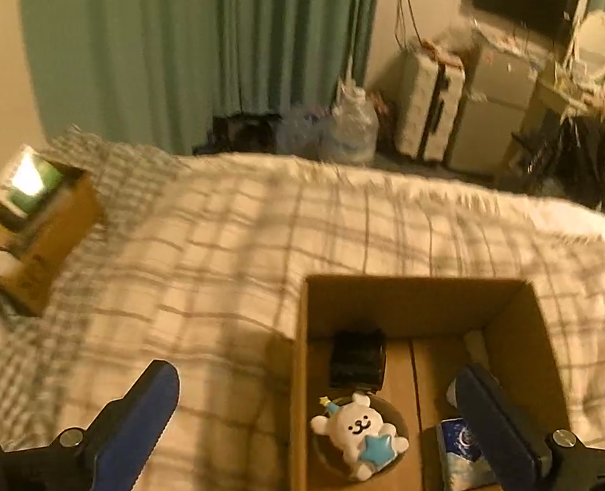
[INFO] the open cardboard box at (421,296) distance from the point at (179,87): 59.4 in
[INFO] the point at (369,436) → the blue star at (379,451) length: 0.6 in
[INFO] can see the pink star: N
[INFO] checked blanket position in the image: (217,265)
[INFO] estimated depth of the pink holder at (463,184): pink holder not found
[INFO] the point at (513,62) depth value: 55.4 in
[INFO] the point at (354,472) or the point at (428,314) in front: the point at (354,472)
